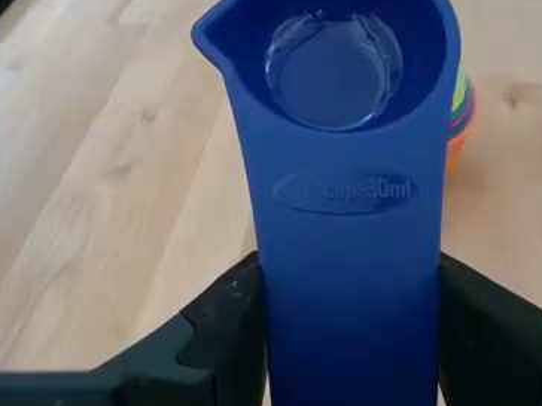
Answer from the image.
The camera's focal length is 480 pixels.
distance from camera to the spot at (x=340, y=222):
9 cm.
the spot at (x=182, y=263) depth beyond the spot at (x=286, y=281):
20 cm.
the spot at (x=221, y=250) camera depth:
30 cm.
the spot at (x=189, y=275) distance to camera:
29 cm.
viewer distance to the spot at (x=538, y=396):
6 cm.
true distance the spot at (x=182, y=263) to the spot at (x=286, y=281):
21 cm.
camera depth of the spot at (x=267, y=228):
9 cm.
